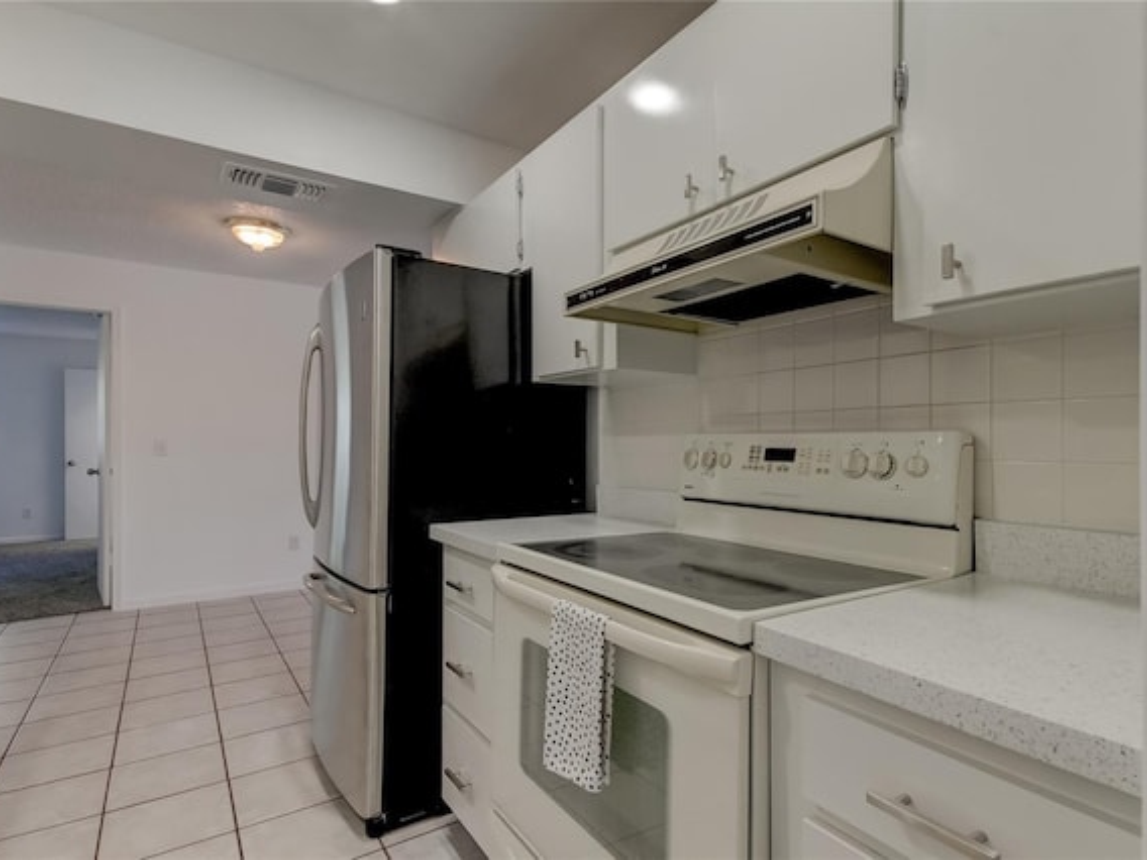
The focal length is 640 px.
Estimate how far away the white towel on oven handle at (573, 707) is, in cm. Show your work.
Endpoints: (581, 606), (576, 787)
True size ≈ 33.0 cm
Apparent size = sqrt((581 - 576)^2 + (787 - 606)^2) = 181 px
Depth = focal length * true size / apparent size = 640 * 33.0 / 181 = 116.7 cm
